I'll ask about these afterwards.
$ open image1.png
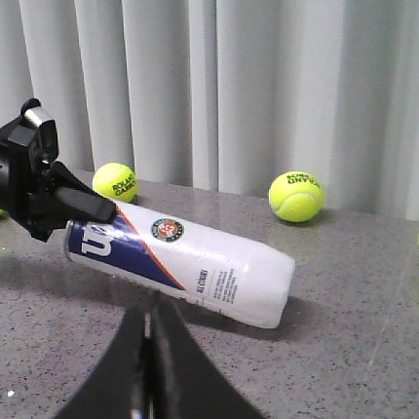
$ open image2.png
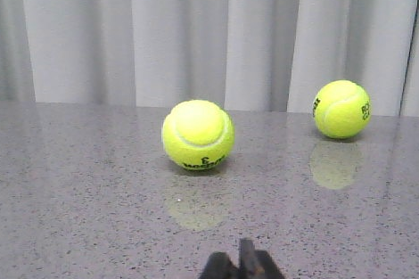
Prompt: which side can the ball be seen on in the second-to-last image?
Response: right

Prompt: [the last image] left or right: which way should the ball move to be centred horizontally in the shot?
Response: left

